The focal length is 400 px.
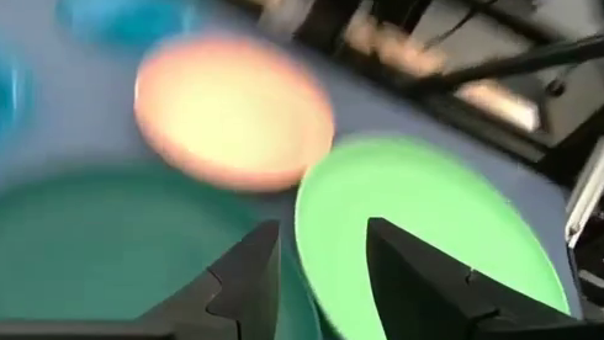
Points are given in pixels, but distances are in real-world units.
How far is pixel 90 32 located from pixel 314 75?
25.3cm

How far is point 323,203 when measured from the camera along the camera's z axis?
349mm

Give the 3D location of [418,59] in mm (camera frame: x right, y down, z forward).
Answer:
(176, -168, 615)

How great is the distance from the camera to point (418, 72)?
0.587 m

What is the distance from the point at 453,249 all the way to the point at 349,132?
0.544 ft

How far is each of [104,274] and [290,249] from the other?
0.130 metres

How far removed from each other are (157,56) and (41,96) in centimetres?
11.1

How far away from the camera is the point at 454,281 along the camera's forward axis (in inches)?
2.77

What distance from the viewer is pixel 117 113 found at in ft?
1.139

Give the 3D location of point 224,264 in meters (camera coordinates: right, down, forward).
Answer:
(-0.015, 0.018, 0.076)

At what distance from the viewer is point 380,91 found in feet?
1.726

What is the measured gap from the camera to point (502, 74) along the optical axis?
52.2cm

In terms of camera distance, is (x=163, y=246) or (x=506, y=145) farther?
(x=506, y=145)

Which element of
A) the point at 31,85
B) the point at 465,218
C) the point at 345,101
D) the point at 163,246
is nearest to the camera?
the point at 163,246

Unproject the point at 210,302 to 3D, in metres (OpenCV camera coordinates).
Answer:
(-0.014, 0.021, 0.061)

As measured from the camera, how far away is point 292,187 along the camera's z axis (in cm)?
36.3

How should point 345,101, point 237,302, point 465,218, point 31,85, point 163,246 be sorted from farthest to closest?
1. point 345,101
2. point 465,218
3. point 31,85
4. point 163,246
5. point 237,302

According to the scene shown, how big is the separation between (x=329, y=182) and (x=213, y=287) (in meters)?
0.302

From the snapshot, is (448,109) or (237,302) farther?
(448,109)

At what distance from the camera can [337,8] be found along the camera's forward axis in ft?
1.685

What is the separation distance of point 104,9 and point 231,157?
0.235m

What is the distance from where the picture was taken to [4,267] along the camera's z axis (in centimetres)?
23.6
